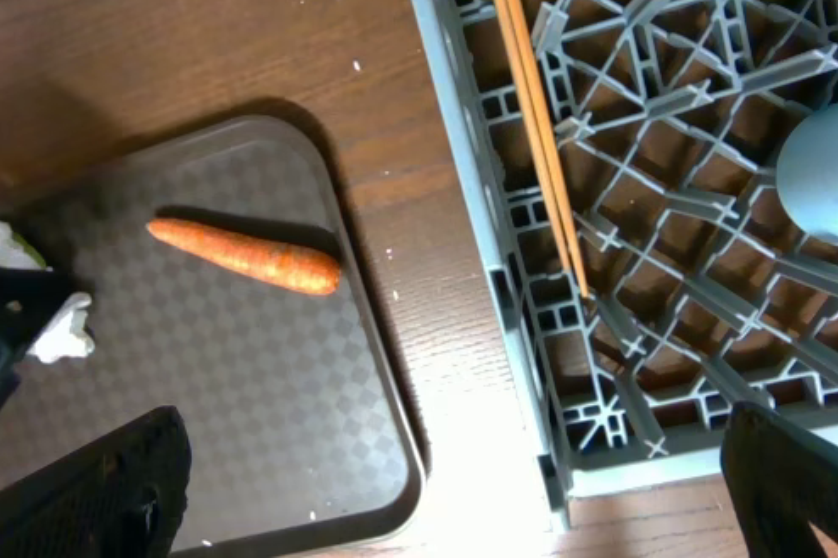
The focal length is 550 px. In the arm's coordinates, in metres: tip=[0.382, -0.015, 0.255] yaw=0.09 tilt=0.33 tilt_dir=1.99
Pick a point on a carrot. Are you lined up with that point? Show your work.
Carrot: pixel (290, 267)
Going straight down, the gripper lands at: (483, 283)
Offset right in the picture ≈ -0.125 m
Offset up in the picture ≈ -0.007 m, after correcting for the viewing angle (in raw pixels, the point is above the landing spot)
Picture right, in the arm's axes = (cos(yaw), sin(yaw)) = (cos(0.09), sin(0.09)) = (0.996, 0.090)
Picture up, in the arm's axes = (-sin(yaw), cos(yaw)) = (-0.090, 0.996)
Move = offset right × picture right + offset up × picture up = -0.125 × (0.996, 0.090) + (-0.007) × (-0.090, 0.996) = (-0.124, -0.018) m
Target = tip + move = (0.382, -0.015) + (-0.124, -0.018) = (0.258, -0.033) m
Length of the move = √((-0.124)² + (-0.018)²) = 0.125 m
Lined up (within 0.02 m)? 0.125 ≥ 0.02, so no
